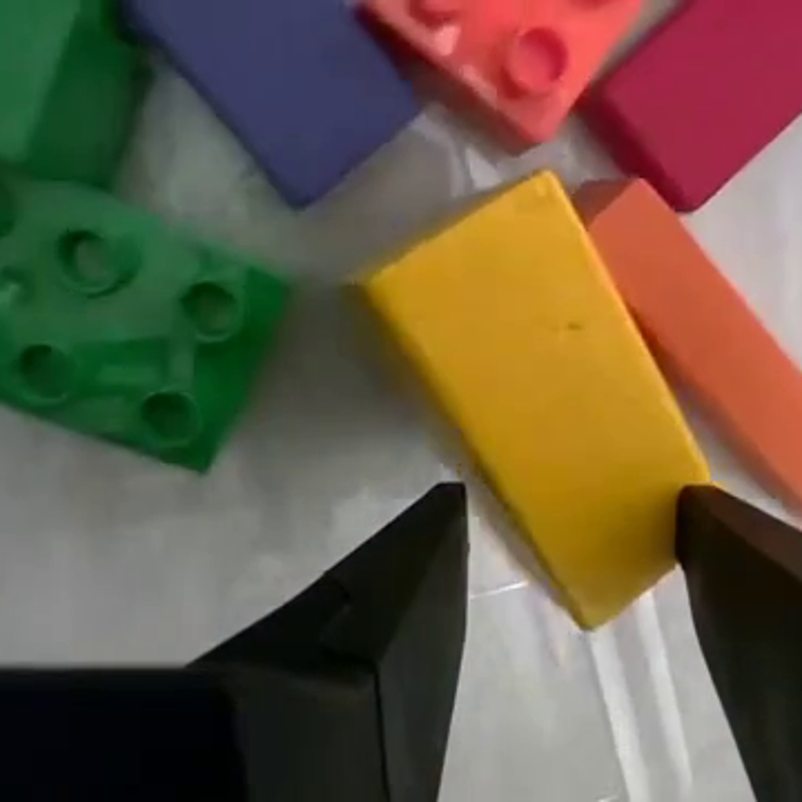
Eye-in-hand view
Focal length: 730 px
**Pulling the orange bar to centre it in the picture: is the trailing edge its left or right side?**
Right

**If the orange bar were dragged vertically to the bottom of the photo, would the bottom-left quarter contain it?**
No

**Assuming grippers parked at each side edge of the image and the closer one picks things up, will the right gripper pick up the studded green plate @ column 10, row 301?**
No

